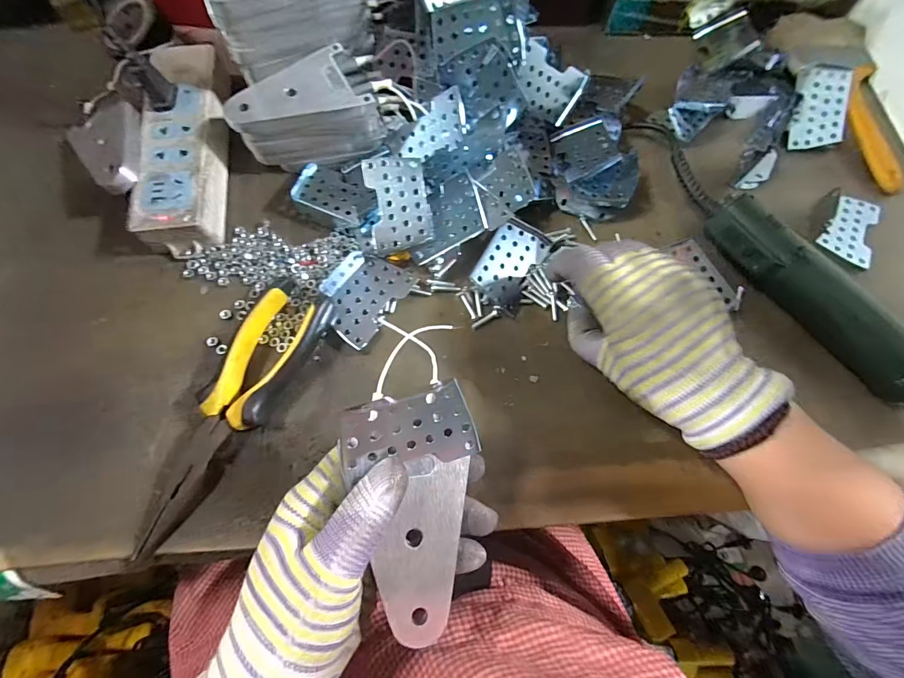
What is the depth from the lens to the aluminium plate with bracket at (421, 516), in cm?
19.8
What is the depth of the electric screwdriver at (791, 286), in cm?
29.1
